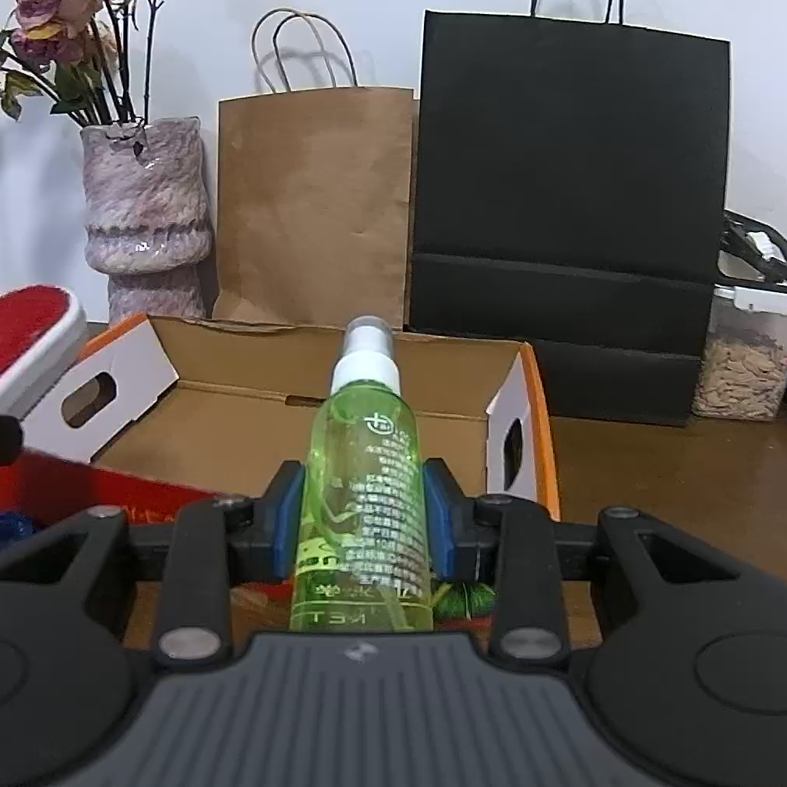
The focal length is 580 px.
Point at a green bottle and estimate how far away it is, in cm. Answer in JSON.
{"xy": [363, 573], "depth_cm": 10.4}
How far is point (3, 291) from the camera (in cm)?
74.1
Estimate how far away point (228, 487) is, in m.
0.370
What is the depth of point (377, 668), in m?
0.052
